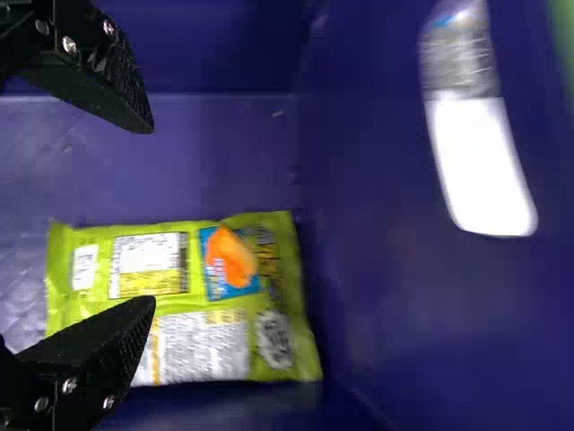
<question>The point at (82, 146) further away than the point at (326, 413)? (yes/no)</question>
<answer>Yes</answer>
<question>The snack bag @ (216, 345) and the point at (6, 196): which of them is farther from the lens? Use a full sentence.</question>
<answer>From the camera's viewpoint, the farther of the snack bag @ (216, 345) and the point at (6, 196) is the point at (6, 196).</answer>
<question>Using depth, how far is the snack bag @ (216, 345) from the point at (326, 413) (centimeters)? Use a full sentence.</question>
<answer>Measured point to point, the snack bag @ (216, 345) and the point at (326, 413) are 10 centimeters apart.</answer>
